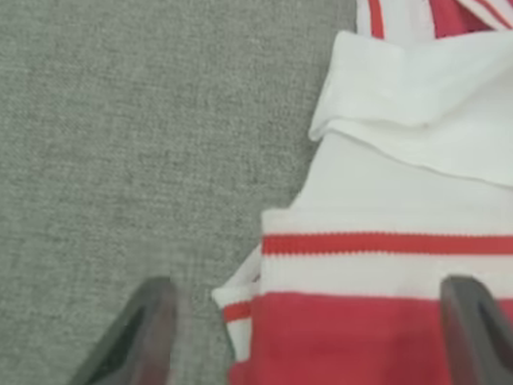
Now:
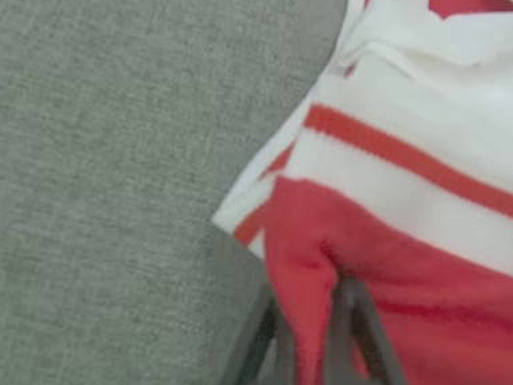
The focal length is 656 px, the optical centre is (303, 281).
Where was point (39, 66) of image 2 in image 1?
out of view
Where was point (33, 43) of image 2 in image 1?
out of view
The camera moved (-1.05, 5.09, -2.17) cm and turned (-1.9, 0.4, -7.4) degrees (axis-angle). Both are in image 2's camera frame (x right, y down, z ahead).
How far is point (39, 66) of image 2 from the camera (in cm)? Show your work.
Match in image 1: out of view, so can't triangulate
Depth by eye ≈ 13.7 cm
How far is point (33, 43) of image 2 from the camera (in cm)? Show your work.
Match in image 1: out of view, so can't triangulate
Depth by eye ≈ 14.0 cm
